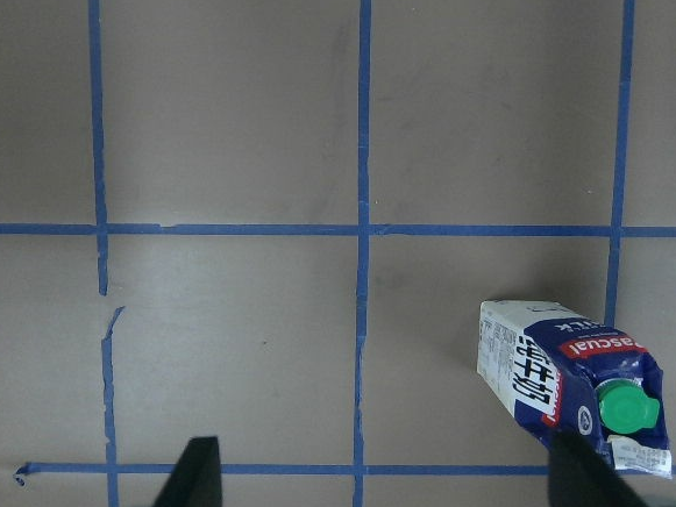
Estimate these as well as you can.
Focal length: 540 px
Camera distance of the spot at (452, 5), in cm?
47.6 centimeters
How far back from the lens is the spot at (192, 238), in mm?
504 millimeters
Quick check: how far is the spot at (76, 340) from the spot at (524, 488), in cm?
46.0 centimeters
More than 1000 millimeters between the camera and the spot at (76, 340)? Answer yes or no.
No
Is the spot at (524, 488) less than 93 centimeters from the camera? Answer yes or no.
Yes
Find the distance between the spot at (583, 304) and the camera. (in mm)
513 millimeters
